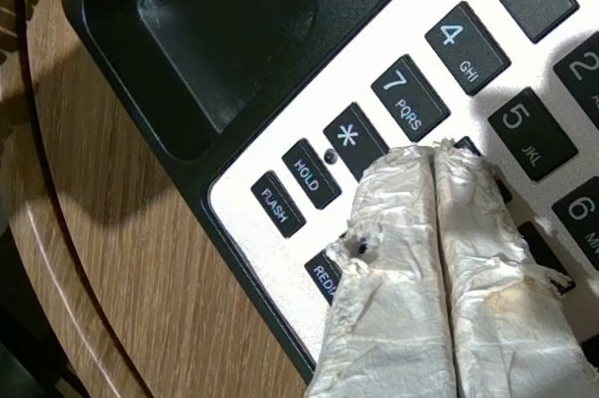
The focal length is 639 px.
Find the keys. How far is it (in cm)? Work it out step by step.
Location: (531, 135)
Opposite edges: (508, 102), (557, 168)
Apparent size = sqrt((557 - 508)^2 + (168 - 102)^2) = 82 px
Physical size ≈ 1.5 cm
Distance = focal length * physical size / apparent size = 639 * 1.5 / 82 = 11.7 cm
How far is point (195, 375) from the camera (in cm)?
19.5
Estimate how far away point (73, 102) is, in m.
0.209
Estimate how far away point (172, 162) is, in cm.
15.9
